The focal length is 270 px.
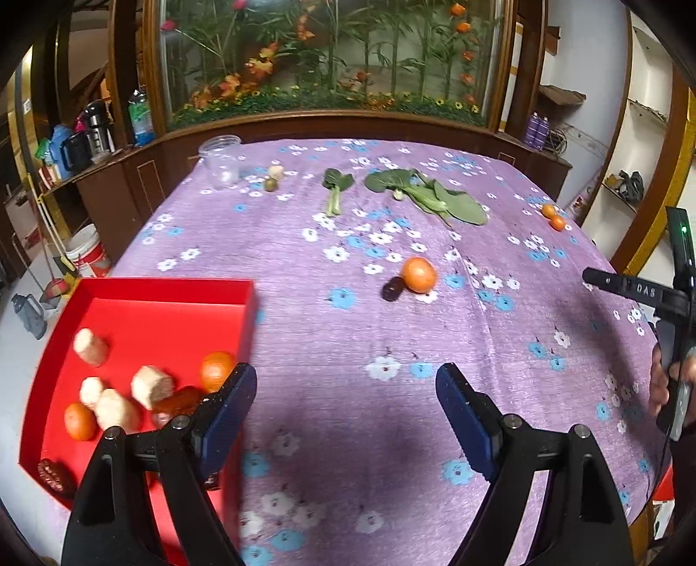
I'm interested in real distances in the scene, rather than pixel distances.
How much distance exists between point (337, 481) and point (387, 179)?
0.445m

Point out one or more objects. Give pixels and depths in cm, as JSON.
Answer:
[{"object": "orange", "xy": [418, 274], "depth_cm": 25.0}, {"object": "red tray", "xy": [165, 304], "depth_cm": 23.0}, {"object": "purple floral tablecloth", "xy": [348, 392], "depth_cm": 19.6}]

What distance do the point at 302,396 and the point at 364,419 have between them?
0.050 metres

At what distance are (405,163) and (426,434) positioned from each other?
53.2cm

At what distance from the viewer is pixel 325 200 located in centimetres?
38.8

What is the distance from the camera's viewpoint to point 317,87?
1.018m

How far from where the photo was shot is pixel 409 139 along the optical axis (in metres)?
1.182

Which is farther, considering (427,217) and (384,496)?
(427,217)

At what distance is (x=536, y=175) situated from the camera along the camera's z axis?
3.890ft

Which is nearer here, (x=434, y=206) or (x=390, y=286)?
(x=390, y=286)

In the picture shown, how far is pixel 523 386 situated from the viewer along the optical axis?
0.196m

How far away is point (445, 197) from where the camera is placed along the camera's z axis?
389 mm

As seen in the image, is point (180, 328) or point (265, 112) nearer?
point (180, 328)

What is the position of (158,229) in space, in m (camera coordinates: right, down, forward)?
(-0.286, -0.097, 0.325)

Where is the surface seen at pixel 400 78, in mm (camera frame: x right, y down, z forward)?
(274, -1091, 1016)

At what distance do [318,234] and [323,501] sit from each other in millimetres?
284

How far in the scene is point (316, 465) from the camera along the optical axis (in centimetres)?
15.6

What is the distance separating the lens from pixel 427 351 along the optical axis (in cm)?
22.3
